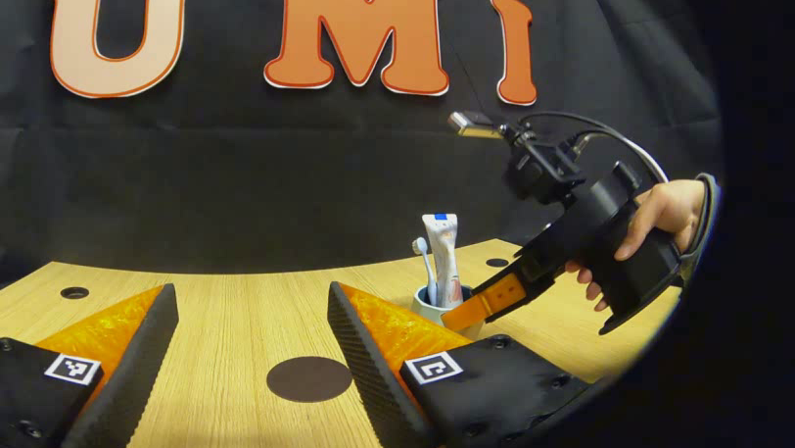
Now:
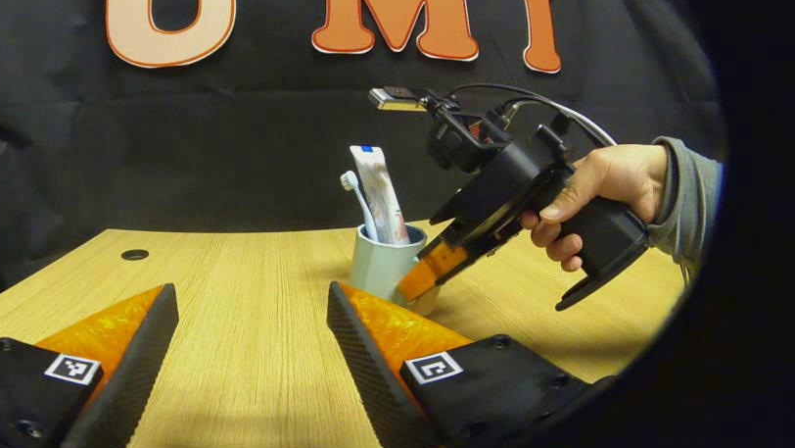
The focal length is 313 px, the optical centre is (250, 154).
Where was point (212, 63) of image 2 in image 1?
[156, 95]
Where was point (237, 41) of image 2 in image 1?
[183, 72]
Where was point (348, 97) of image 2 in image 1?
[299, 136]
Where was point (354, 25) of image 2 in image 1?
[312, 56]
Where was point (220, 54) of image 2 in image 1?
[164, 86]
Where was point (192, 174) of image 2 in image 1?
[132, 212]
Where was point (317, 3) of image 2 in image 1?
[273, 31]
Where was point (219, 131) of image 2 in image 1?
[161, 169]
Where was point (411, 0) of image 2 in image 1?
[378, 28]
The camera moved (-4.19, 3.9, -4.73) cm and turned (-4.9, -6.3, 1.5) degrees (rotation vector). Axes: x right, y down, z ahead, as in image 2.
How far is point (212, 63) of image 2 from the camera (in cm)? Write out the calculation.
In image 1: (156, 95)
Lens distortion: too large to triangulate
Estimated depth ≈ 59.9 cm
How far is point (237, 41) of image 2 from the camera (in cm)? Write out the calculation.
In image 1: (183, 72)
Lens distortion: too large to triangulate
Estimated depth ≈ 58.4 cm
